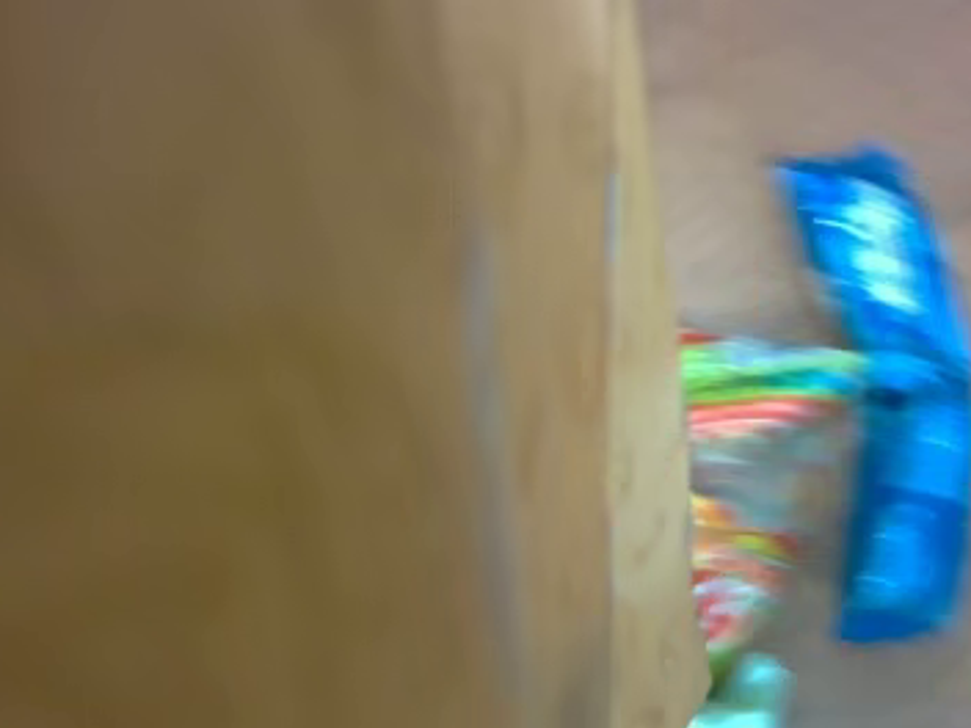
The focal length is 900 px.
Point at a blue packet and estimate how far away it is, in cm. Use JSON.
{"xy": [873, 246], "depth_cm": 34.8}
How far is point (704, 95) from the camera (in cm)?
36.3
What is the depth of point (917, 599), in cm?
33.7
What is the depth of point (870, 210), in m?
0.349
